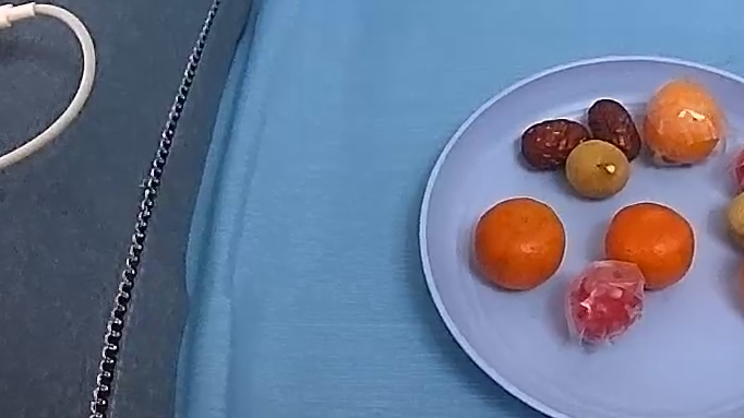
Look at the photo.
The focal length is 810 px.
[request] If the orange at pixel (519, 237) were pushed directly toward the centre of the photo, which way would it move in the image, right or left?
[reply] Left
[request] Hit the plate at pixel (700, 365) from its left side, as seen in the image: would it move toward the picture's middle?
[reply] No
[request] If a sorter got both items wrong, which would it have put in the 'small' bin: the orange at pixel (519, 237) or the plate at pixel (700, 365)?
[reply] The plate
